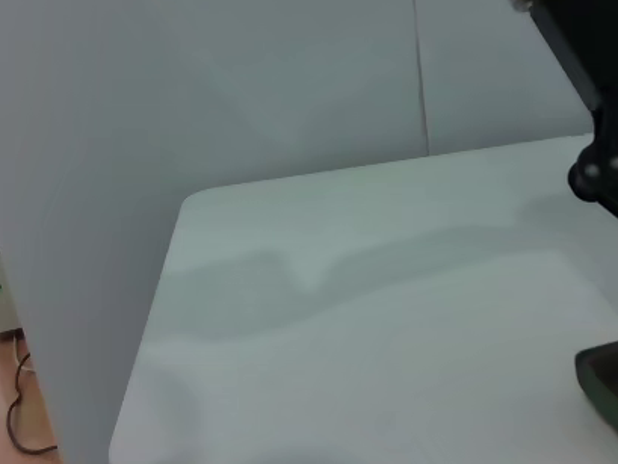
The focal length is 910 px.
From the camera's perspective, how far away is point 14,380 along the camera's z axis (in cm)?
204.2

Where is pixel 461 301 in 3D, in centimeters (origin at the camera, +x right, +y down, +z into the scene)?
(9.5, 4.3, 56.7)

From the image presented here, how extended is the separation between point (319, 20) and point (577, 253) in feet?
1.035

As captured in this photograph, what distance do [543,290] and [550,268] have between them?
0.104 feet

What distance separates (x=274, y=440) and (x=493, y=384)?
4.68 inches

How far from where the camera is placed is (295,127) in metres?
0.829

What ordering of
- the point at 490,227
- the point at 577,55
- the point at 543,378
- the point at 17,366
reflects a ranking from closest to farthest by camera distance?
the point at 577,55 → the point at 543,378 → the point at 490,227 → the point at 17,366

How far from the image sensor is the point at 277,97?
816 millimetres

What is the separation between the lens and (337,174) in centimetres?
79.3

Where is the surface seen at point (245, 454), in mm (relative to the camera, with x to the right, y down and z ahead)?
(-31, 109, 452)

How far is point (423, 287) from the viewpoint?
58.9cm

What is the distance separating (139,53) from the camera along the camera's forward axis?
79.3cm

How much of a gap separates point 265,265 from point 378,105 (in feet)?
0.813

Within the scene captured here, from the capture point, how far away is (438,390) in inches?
19.02

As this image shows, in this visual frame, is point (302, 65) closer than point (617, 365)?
No

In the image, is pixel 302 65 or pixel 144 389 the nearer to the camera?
pixel 144 389

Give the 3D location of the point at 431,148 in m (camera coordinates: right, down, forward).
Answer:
(0.114, -0.077, 0.849)

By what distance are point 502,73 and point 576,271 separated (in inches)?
11.45

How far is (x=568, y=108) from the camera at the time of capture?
844mm

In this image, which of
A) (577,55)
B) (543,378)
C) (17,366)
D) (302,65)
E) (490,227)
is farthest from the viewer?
(17,366)

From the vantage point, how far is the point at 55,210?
85.1 centimetres

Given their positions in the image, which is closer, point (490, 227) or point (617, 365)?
point (617, 365)
